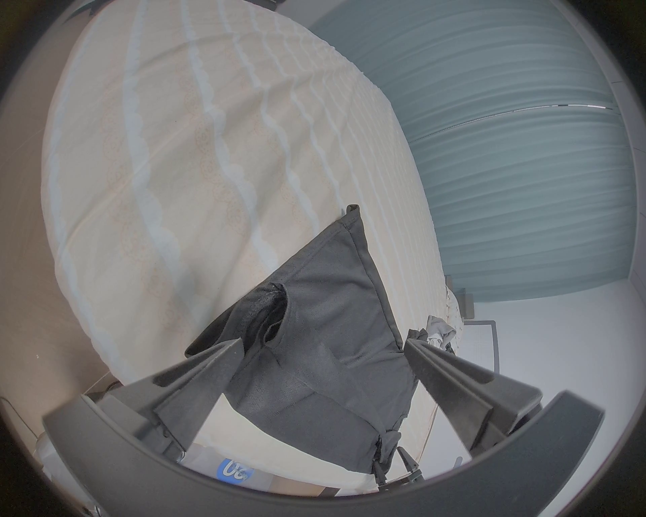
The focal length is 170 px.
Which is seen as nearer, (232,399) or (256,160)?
(232,399)

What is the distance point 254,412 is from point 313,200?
0.236 metres

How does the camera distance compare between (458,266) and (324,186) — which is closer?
(324,186)

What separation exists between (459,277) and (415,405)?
1526mm

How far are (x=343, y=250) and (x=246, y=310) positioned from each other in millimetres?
153

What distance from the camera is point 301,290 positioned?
0.575 ft

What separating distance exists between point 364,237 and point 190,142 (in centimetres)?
24.6

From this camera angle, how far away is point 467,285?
151.8 centimetres

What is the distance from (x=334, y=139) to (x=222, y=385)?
349 mm

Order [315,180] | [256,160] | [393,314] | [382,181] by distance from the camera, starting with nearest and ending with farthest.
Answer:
[256,160], [315,180], [393,314], [382,181]

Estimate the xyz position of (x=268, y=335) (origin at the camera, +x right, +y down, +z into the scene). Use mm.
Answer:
(-43, 63, 133)

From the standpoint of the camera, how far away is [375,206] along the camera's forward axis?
362 millimetres

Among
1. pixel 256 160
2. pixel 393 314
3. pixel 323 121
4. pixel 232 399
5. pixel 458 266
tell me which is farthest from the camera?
pixel 458 266

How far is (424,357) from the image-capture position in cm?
7.0

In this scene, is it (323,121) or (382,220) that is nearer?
(323,121)

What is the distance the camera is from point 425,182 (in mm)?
1292

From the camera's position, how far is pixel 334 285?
21.6 cm

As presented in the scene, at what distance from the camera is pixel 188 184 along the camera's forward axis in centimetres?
10.9

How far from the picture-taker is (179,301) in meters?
0.096

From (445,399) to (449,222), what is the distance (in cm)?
171.3

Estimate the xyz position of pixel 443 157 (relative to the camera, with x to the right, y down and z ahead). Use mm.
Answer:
(973, -808, 1092)

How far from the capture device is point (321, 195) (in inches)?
9.00

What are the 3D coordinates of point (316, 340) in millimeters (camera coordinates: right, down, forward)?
(-6, 86, 175)
